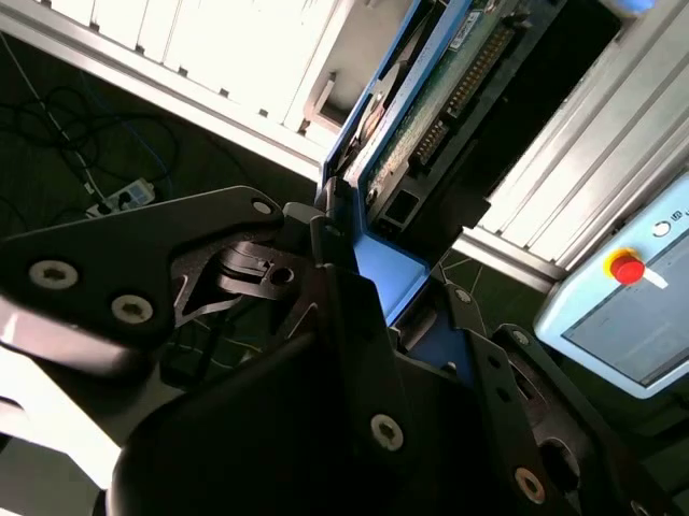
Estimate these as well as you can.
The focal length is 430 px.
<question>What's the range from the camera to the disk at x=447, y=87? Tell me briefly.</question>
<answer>12.1 centimetres, roughly.</answer>
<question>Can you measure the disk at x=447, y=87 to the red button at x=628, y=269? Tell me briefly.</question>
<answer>Just about 40.9 centimetres.</answer>
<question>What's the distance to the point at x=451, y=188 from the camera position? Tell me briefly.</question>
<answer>The camera is 12.3 centimetres from the point at x=451, y=188.</answer>
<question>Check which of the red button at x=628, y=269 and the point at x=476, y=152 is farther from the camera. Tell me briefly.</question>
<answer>The farther one is the red button at x=628, y=269.</answer>
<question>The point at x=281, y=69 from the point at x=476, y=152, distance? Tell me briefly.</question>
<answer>About 31.8 centimetres apart.</answer>
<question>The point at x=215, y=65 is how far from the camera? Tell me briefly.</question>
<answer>It's about 38.4 centimetres away.</answer>
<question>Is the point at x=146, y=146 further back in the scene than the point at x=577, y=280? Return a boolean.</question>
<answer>true</answer>
